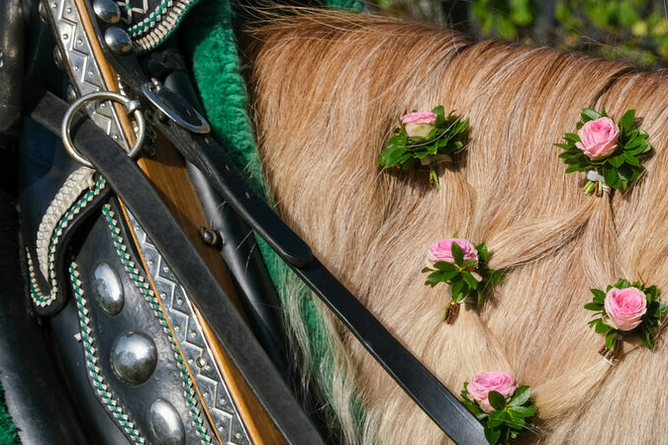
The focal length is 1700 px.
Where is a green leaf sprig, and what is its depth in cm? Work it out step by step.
Location: (613, 156)
Edges: (555, 146), (652, 151)
Size in the image = sqrt((652 - 555)^2 + (151 - 146)^2) = 97 px
Real size ≈ 7.2 cm
Distance from the camera = focal length * real size / size in the image = 1700 * 7.2 / 97 = 126.2 cm
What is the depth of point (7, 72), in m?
1.25
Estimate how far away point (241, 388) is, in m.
1.19
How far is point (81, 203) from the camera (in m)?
1.23
